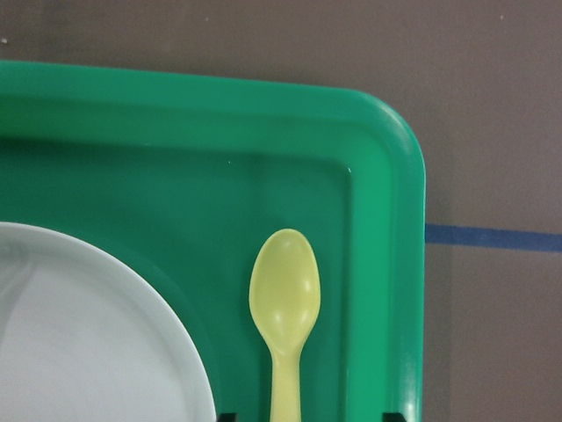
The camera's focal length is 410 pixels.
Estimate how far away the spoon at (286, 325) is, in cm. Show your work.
True size ≈ 2.6 cm
Edge pixels: (255, 325), (313, 325)
Apparent size = 313 − 255 = 58 px
Distance from the camera = focal length × true size / apparent size = 410 × 2.6 / 58 = 18.4 cm
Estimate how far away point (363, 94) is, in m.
0.175
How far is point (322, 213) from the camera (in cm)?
19.8
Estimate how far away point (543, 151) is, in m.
0.217
